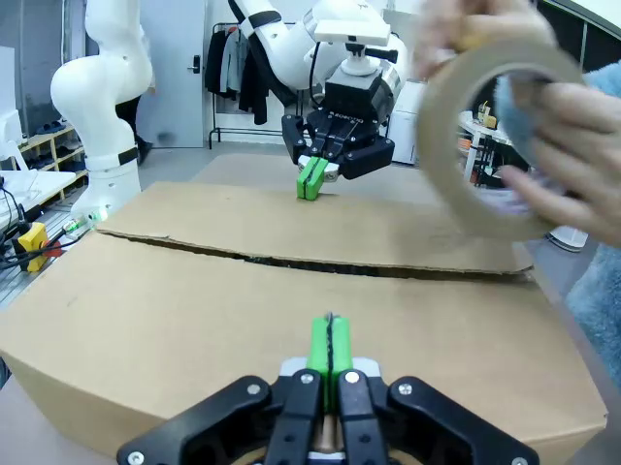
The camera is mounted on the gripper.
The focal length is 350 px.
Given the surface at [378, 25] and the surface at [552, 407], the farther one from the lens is the surface at [378, 25].
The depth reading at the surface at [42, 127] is 2230 mm.
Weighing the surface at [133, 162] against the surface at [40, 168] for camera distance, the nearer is the surface at [133, 162].
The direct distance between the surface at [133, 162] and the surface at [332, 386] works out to 672 mm.
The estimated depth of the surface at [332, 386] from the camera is 116 mm.
